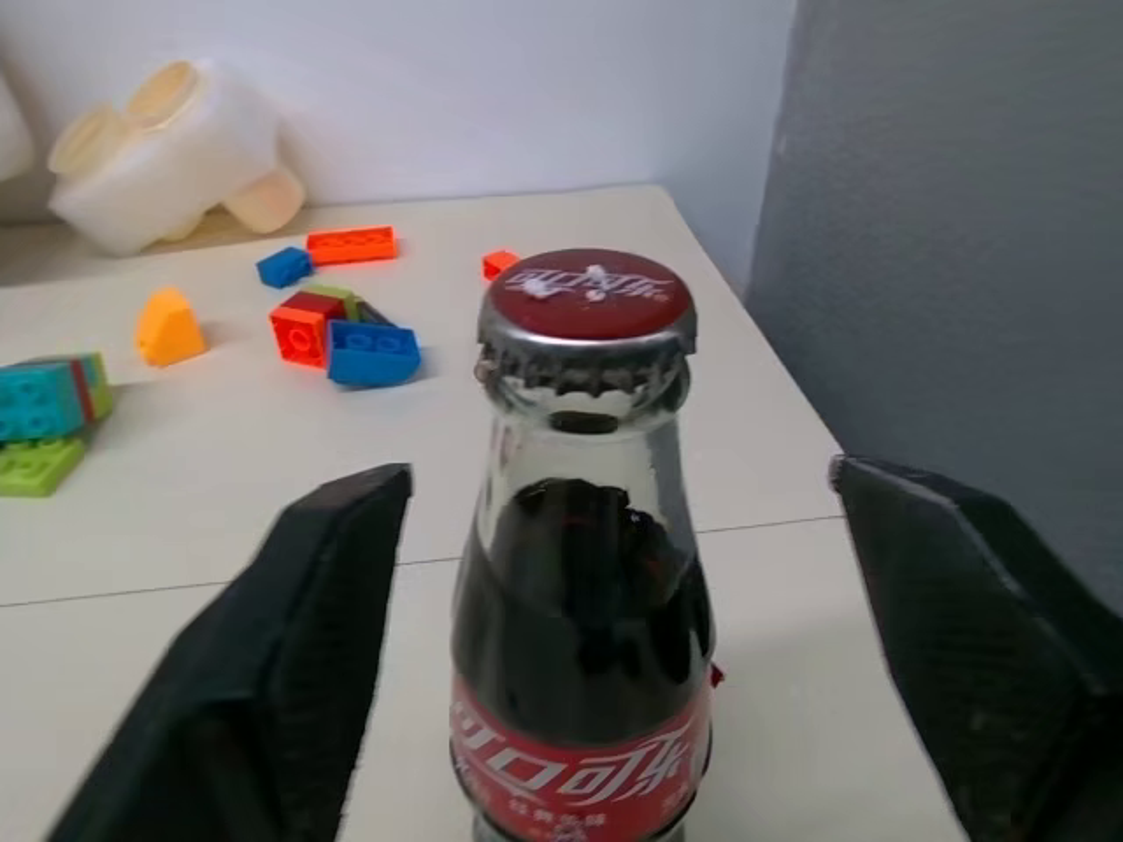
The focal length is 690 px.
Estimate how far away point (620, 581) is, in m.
0.104
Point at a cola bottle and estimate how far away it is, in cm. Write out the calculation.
Location: (586, 632)
Endpoints: (465, 544), (695, 544)
Size in the image = 695 − 465 = 230 px
Real size ≈ 3.8 cm
Distance = focal length × real size / size in the image = 690 × 3.8 / 230 = 11.4 cm
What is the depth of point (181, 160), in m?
0.460
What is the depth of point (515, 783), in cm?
12.1
